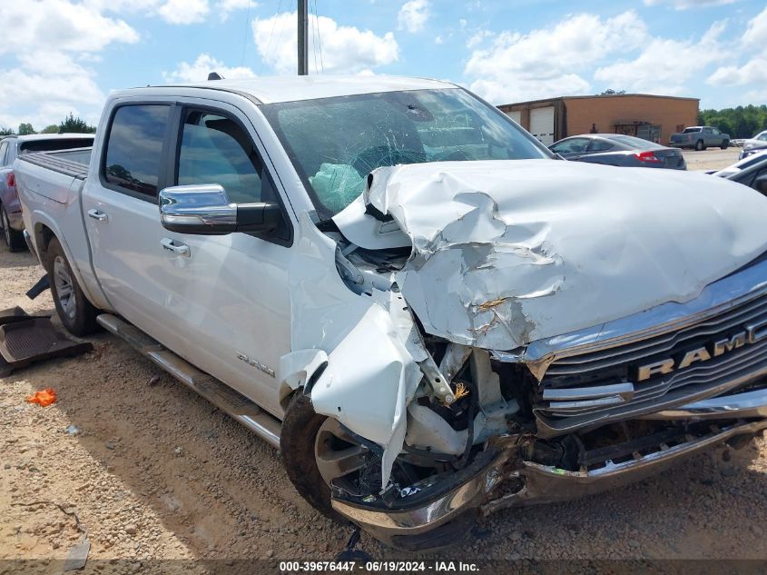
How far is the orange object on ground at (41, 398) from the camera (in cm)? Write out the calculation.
Edge pixels: (27, 401), (55, 392)
True size ≈ 21.3 cm
Apparent size = √((55 - 27)² + (401 - 392)²) = 29 px
Focal length ≈ 630 px
Depth = focal length × true size / apparent size = 630 × 21.3 / 29 = 462.7 cm
